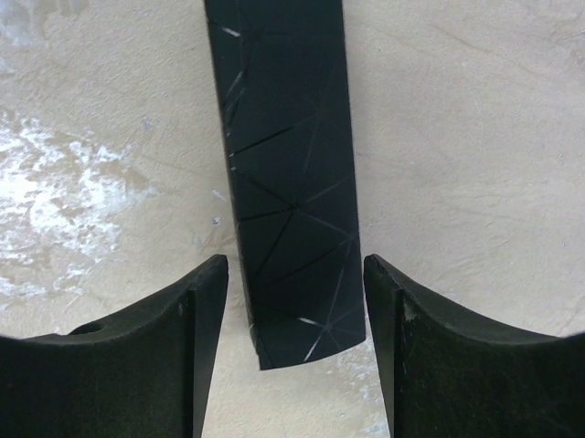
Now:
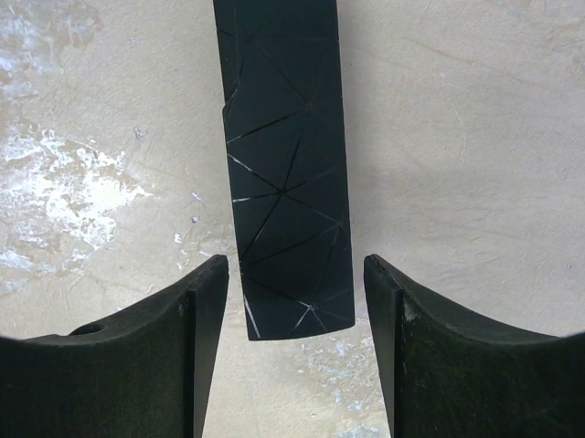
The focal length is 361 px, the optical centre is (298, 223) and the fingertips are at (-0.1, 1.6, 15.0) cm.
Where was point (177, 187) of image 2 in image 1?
[196, 184]
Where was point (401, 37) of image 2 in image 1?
[427, 24]
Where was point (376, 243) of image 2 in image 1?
[402, 233]
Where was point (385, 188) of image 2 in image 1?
[411, 178]
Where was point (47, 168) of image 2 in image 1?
[30, 166]
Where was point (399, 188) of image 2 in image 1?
[424, 177]
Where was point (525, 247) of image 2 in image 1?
[530, 229]
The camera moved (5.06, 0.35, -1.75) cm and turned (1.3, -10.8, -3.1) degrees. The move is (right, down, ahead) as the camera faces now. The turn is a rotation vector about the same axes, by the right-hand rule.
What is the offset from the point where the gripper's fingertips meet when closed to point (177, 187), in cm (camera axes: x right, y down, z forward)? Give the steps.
Match in image 1: (196, 184)
Lens distortion: small
With the camera's turn undone = (196, 184) rotated by (-1.3, 10.8, 3.1) degrees = (269, 190)
Parallax in x = 269 - 177 = 92 px
Pixels from centre = 269 - 298 = -29 px
Depth = (focal length · move right - pixels from centre · move ahead) / parallax = (361 · 5.06 - (-29) · (-1.75)) / 92 = (1826.66 - 50.75) / 92 = 1775.91 / 92 = 19.3 cm
Right of the camera = (x - centre x) · depth / focal length = (177 - 298) · 19.3 / 361 = -6.5 cm
Down from the camera = (y - centre y) · depth / focal length = (187 - 223) · 19.3 / 361 = -1.9 cm
Offset = (right, down, depth) - fingertips = (-6.5, -1.9, 19.3) - (-0.1, 1.6, 15.0) = (-6.4, -3.5, 4.3) cm
Between the fingers? no
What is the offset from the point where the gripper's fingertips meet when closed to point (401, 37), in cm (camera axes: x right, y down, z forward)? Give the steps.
Match in image 1: (427, 24)
Lens distortion: small
With the camera's turn undone = (427, 24) rotated by (-1.3, 10.8, 3.1) degrees = (520, 26)
Parallax in x = 520 - 401 = 119 px
Pixels from centre = 520 - 298 = 222 px
Depth = (focal length · move right - pixels from centre · move ahead) / parallax = (361 · 5.06 - 222 · (-1.75)) / 119 = (1826.66 - (-388.5)) / 119 = 2215.16 / 119 = 18.6 cm
Right of the camera ≈ 5.4 cm
Down from the camera ≈ -9.7 cm
Offset = (right, down, depth) - fingertips = (5.4, -9.7, 18.6) - (-0.1, 1.6, 15.0) = (5.5, -11.3, 3.6) cm
Between the fingers? no
